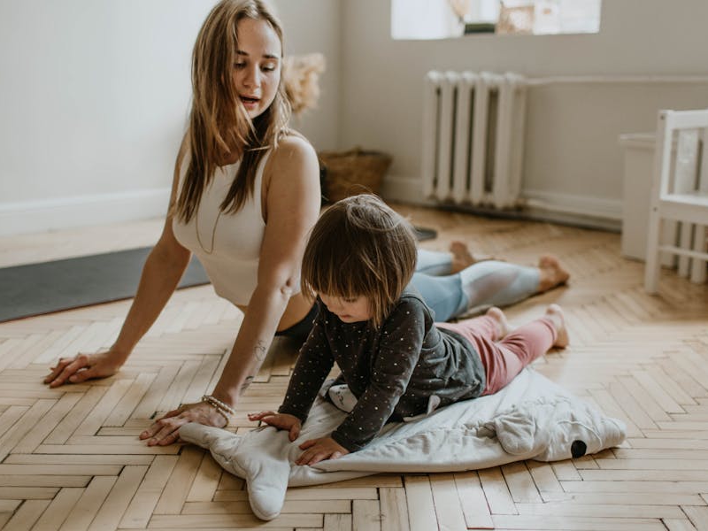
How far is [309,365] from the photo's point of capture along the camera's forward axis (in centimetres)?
158

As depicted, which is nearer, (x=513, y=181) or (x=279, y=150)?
(x=279, y=150)

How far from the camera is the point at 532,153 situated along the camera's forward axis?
408cm

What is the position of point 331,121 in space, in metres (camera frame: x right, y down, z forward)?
(-0.14, -0.89, 4.92)

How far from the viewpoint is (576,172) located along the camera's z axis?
154 inches

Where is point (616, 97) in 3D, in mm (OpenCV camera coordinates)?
(1203, -769, 3671)

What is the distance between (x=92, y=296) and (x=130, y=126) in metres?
1.62

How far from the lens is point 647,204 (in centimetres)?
319

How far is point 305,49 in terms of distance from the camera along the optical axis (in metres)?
4.64

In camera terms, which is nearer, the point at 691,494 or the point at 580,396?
the point at 691,494

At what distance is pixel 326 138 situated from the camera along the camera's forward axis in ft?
16.1

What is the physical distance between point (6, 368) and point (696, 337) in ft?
6.25

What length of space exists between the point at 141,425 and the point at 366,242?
2.28 ft

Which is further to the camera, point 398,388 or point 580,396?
point 580,396

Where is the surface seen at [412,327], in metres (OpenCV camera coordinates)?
(0.11, 0.12, 1.47)

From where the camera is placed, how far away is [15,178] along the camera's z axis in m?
3.68

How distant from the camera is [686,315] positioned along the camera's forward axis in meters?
2.53

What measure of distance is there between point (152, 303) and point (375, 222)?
76 centimetres

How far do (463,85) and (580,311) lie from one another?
1805mm

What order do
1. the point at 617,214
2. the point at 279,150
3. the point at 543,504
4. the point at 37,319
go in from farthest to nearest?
the point at 617,214 → the point at 37,319 → the point at 279,150 → the point at 543,504

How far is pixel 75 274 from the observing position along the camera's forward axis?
294 centimetres

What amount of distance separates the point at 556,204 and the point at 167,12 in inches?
86.7

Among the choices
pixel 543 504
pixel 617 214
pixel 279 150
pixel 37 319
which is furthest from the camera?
pixel 617 214
